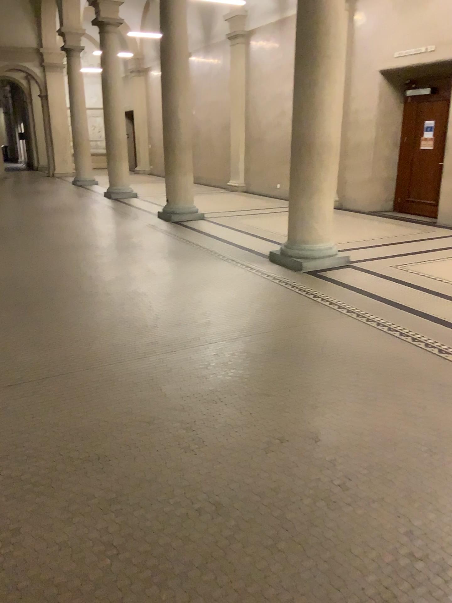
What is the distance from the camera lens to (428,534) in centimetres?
197

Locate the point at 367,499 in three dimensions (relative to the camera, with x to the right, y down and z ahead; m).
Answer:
(0.61, 0.88, 2.15)

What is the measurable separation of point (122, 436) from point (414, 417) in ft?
5.26

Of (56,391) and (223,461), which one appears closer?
(223,461)

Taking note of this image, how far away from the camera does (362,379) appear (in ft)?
10.6

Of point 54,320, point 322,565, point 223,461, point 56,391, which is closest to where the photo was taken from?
point 322,565

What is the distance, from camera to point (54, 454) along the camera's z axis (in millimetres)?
2461

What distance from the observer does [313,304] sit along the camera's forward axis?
4.66 m

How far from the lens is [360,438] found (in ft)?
8.51

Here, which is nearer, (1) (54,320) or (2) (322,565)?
(2) (322,565)

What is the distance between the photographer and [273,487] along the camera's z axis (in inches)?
88.0

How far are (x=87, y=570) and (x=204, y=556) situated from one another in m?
0.43

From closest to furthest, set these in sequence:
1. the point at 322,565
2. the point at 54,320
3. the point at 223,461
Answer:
the point at 322,565 < the point at 223,461 < the point at 54,320

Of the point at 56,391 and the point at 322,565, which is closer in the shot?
the point at 322,565

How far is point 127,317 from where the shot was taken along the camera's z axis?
4254 millimetres

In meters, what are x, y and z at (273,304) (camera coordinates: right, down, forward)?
(0.45, 0.08, 4.64)

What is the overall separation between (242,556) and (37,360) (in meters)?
2.18

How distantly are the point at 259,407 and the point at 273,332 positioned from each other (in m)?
1.17

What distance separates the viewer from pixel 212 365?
3.43m

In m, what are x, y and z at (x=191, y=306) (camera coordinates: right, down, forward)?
(-0.31, 0.10, 4.55)

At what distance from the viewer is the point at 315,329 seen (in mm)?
4055

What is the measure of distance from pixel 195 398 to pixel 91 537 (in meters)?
1.15

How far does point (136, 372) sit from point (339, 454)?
4.79ft
